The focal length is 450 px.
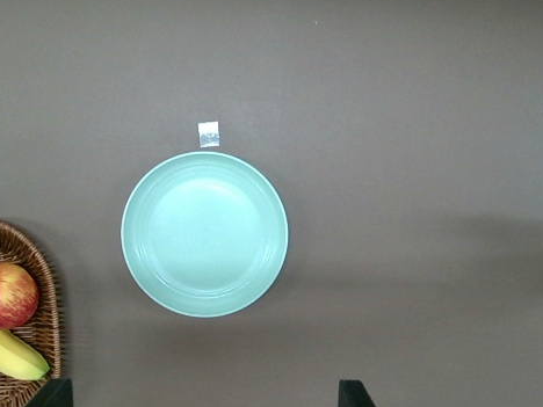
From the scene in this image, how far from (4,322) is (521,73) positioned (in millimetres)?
666

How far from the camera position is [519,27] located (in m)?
0.569

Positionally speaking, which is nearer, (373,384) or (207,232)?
(207,232)

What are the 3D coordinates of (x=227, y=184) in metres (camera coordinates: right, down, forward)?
(-0.053, -0.022, 0.542)

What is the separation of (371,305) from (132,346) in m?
0.304

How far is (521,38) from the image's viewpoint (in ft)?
1.873

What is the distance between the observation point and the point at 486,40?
566mm

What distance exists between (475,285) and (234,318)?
1.007ft

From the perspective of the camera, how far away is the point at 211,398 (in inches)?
21.97

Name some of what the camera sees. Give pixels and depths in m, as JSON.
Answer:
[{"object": "plate", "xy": [203, 234], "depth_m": 0.542}]

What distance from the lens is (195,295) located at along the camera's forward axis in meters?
0.540

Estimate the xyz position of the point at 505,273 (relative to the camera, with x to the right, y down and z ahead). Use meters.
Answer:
(0.295, 0.089, 0.590)

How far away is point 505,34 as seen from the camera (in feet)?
1.865

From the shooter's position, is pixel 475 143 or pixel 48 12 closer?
pixel 48 12

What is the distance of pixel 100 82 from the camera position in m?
0.520

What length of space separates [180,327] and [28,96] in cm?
33.2

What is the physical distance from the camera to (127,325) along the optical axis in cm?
54.1
